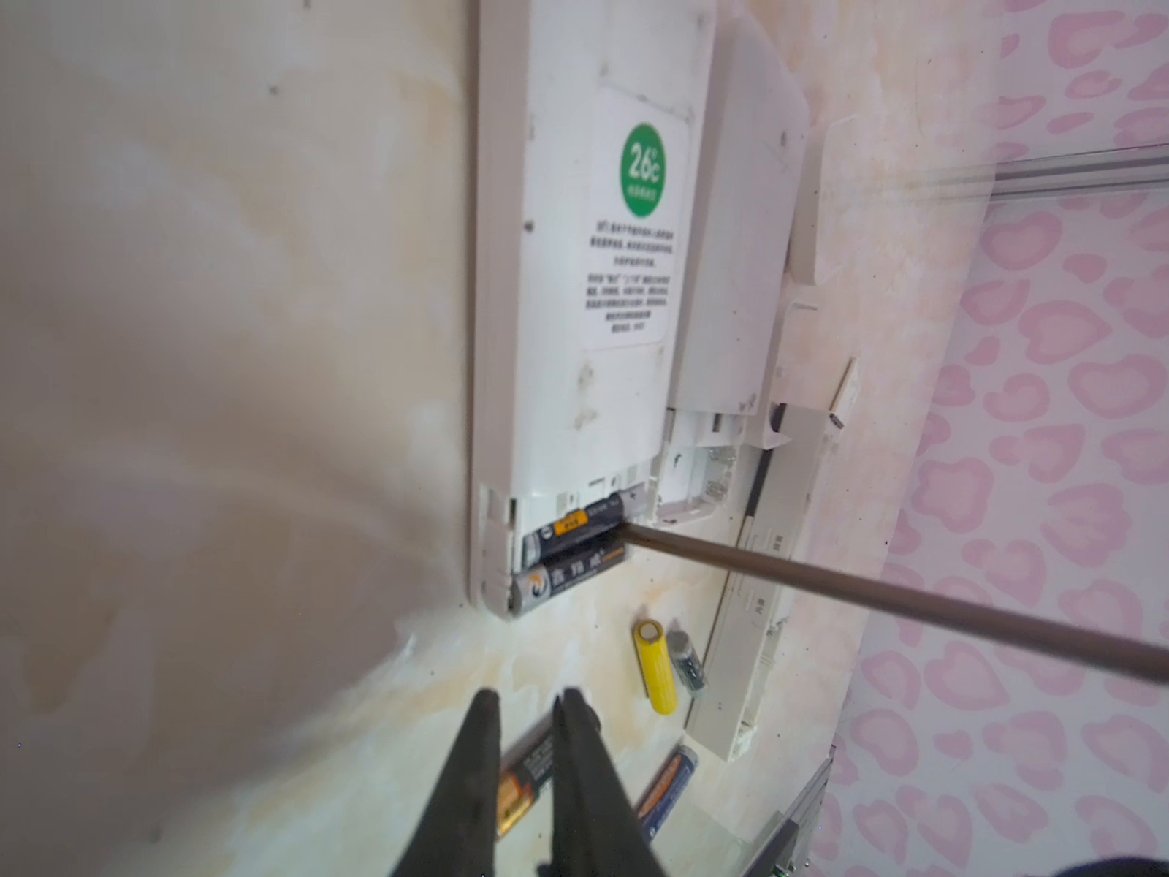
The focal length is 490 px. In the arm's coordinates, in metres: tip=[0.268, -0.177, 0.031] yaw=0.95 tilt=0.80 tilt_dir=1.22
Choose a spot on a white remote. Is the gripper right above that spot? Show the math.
White remote: pixel (572, 303)
Going straight down, the gripper lands at: (444, 657)
Offset right in the image ≈ 0.018 m
Offset up in the image ≈ 0.073 m
Image right, in the arm's axes = (cos(yaw), sin(yaw)) = (cos(0.95), sin(0.95)) = (0.582, 0.813)
Image up, in the arm's axes = (-sin(yaw), cos(yaw)) = (-0.813, 0.582)
Move = offset right × image right + offset up × image up = 0.018 × (0.582, 0.813) + 0.073 × (-0.813, 0.582) = (-0.049, 0.057) m
Goal = tip + move = (0.268, -0.177) + (-0.049, 0.057) = (0.219, -0.120) m
Distance to move = √((-0.049)² + 0.057²) = 0.075 m
Lined up (within 0.02 m)? 0.075 ≥ 0.02, so no
